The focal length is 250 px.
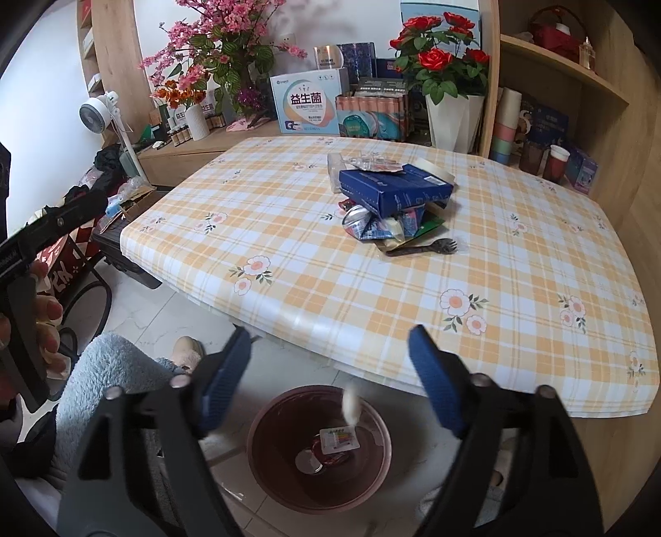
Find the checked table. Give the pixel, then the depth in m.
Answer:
(288,256), 0.357 m

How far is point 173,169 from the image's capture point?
1160 mm

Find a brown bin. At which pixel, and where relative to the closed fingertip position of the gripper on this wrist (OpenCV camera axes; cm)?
(380, 474), offset (8.4, 32.0, 18.8)

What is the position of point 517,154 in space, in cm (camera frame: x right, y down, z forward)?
(62.7, -37.0, 62.1)

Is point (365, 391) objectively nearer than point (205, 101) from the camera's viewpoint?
Yes

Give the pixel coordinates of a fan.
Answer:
[96, 115]

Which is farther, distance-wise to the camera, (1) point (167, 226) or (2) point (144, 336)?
(2) point (144, 336)

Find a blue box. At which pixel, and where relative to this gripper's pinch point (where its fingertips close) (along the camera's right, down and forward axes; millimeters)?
(394, 188), offset (84, -140, 196)

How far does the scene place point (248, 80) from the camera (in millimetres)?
909

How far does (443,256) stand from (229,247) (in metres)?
0.324

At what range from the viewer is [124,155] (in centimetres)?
122.2

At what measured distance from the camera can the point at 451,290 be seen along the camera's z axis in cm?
28.8

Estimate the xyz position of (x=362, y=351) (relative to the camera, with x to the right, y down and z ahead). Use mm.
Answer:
(34, 91, 258)

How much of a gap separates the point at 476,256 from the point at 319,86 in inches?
27.94

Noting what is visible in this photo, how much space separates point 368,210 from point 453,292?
16.3cm

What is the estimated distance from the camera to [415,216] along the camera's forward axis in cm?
33.2

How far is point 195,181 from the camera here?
60.0cm

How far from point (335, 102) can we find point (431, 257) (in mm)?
578

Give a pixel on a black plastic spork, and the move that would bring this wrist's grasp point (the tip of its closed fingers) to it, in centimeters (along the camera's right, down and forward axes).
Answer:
[425,247], offset (13.2, -6.1, 20.9)

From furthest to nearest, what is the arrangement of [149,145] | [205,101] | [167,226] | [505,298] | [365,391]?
[149,145] → [205,101] → [365,391] → [167,226] → [505,298]

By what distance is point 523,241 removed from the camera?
0.330 m

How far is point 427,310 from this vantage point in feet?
0.904
